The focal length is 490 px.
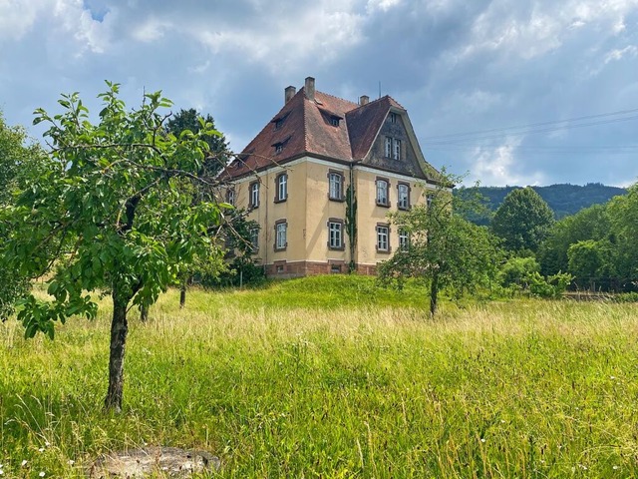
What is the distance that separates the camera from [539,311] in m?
14.6

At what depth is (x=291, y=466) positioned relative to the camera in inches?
154

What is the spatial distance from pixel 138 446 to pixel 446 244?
44.4ft

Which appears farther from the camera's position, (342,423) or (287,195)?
(287,195)

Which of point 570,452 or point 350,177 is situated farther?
point 350,177

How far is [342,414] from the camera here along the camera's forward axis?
16.5ft

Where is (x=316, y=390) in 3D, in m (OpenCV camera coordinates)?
(-0.03, 1.81, 5.89)

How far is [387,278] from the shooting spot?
17.8 meters

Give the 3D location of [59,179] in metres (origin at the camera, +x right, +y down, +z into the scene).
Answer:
(-2.52, -0.59, 4.77)

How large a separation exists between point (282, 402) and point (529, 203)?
227 ft

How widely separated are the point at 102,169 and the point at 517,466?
4.36 m

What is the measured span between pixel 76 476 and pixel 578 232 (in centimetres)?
7151

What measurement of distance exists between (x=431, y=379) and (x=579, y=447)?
7.78 ft

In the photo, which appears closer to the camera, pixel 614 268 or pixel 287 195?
pixel 287 195

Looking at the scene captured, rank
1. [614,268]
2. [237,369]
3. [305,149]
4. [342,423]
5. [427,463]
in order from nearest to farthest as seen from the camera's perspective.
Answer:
[427,463], [342,423], [237,369], [305,149], [614,268]

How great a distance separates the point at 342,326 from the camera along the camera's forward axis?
34.9 feet

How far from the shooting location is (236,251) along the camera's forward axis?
33.9 m

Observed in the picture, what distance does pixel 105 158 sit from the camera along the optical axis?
204 inches

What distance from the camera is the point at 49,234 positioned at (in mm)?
4465

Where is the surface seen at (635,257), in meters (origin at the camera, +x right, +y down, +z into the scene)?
(27.49, 1.60, 42.69)

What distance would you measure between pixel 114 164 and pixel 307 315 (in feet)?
30.0

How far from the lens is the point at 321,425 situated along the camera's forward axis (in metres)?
4.70

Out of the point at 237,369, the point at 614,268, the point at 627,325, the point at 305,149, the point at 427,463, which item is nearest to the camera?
the point at 427,463
